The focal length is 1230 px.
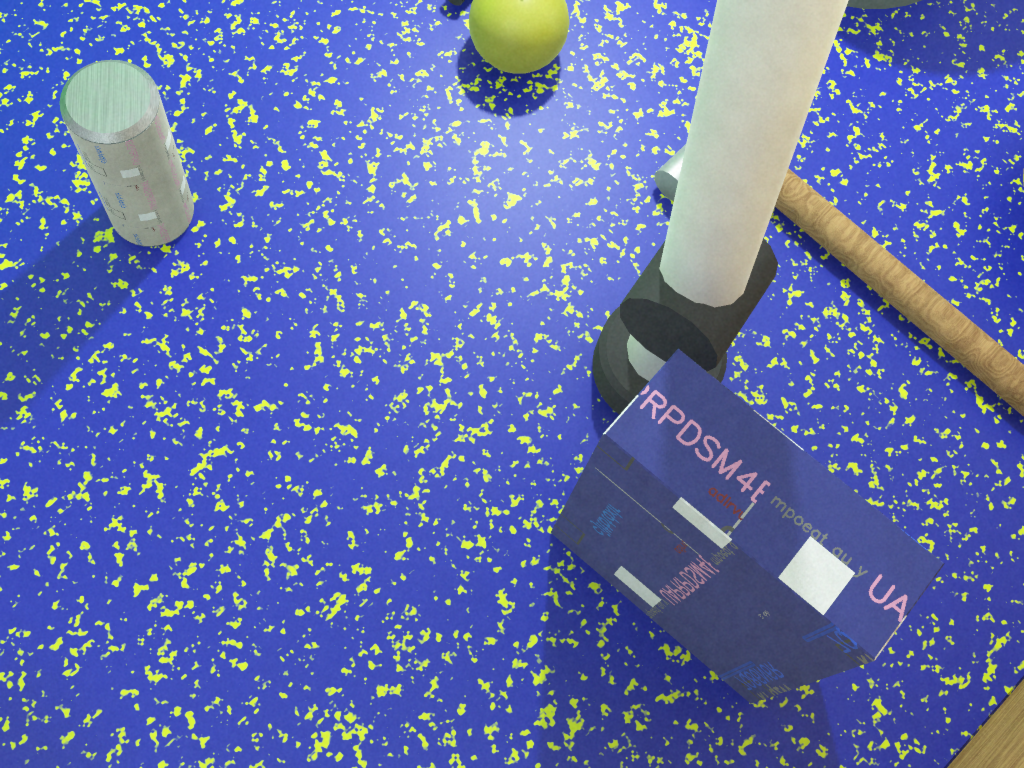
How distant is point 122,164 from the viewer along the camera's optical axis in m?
0.687

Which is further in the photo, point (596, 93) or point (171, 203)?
point (596, 93)

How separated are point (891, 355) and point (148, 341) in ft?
1.565

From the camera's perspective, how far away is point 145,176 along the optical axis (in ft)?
2.317

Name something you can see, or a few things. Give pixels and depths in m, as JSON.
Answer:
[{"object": "box", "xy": [740, 538], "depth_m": 0.549}]

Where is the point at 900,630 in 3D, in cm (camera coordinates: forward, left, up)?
(74.7, -23.5, -14.9)

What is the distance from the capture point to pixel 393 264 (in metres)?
0.799

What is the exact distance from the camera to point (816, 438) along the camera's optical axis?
78.4 centimetres

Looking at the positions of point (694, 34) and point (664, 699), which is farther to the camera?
point (694, 34)

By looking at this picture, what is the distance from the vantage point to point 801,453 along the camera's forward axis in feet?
1.856

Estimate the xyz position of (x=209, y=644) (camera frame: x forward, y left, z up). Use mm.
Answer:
(708, 174, -150)

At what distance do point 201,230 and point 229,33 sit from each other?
0.495 feet

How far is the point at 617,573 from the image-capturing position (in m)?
0.713

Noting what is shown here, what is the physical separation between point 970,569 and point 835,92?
0.345 m

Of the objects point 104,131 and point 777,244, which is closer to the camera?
point 104,131

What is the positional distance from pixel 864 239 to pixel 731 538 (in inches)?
13.12

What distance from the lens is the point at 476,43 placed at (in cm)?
82.6

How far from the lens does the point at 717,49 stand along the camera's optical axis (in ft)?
1.551
